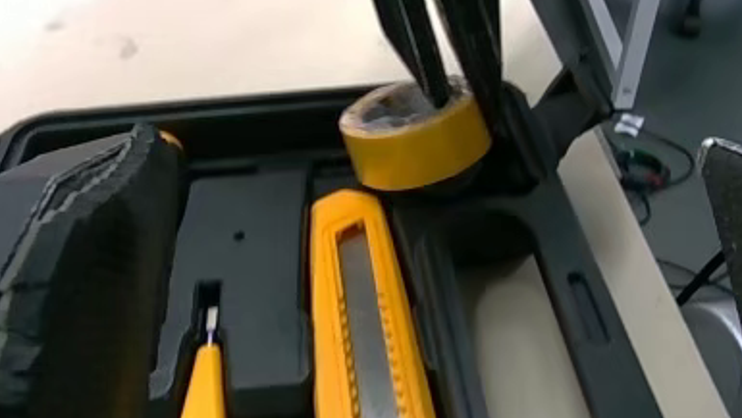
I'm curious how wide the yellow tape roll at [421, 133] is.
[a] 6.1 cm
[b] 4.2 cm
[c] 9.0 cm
b
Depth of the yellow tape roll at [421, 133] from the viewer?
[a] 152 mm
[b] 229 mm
b
